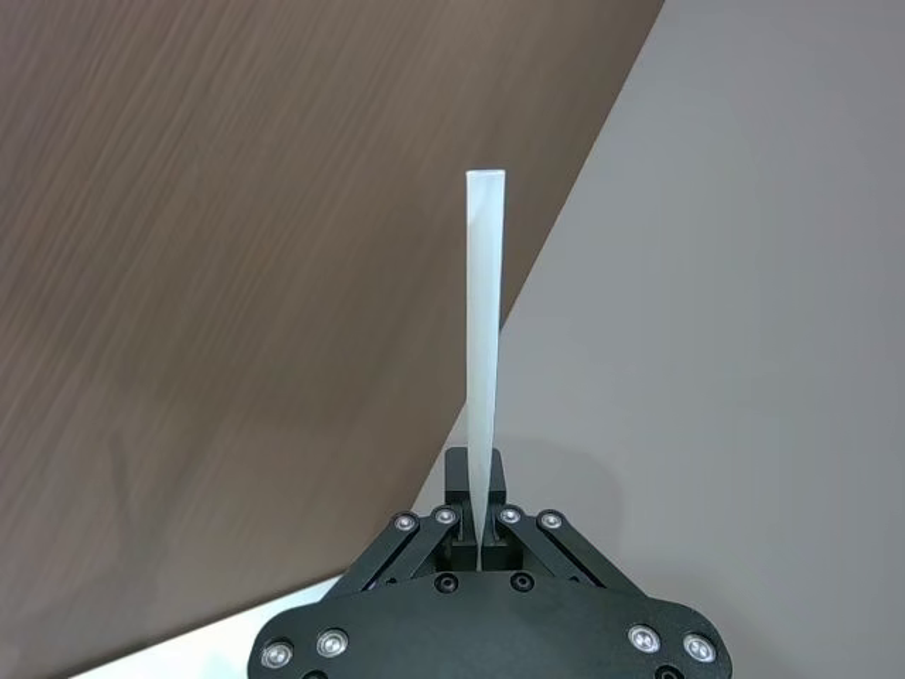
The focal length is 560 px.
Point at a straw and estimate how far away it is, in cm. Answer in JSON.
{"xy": [484, 368], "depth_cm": 15.0}
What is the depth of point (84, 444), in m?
0.29
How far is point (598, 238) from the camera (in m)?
0.63
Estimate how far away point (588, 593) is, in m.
0.12
